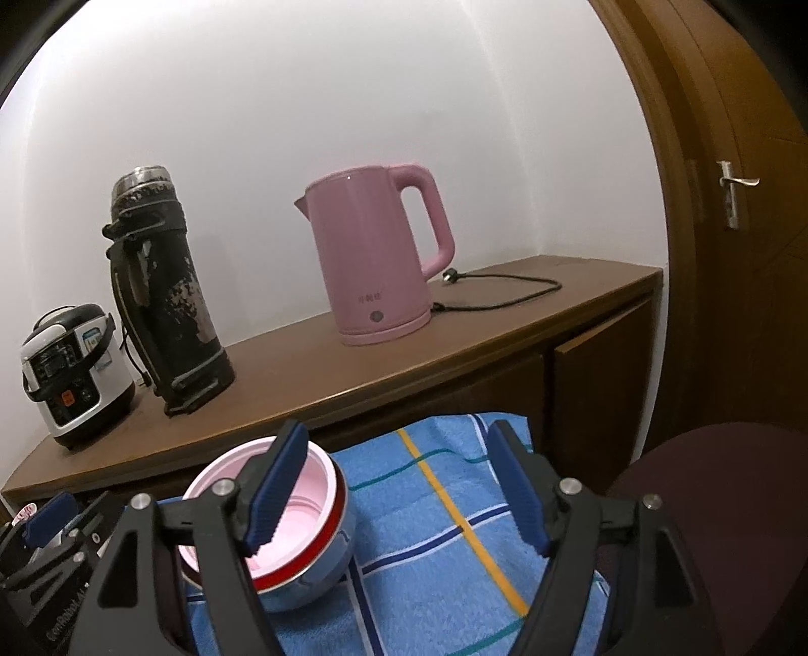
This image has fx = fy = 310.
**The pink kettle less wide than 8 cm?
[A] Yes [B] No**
B

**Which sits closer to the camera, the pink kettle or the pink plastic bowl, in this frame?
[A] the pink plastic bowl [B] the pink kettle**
A

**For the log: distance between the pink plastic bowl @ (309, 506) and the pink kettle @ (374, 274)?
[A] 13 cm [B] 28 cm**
B

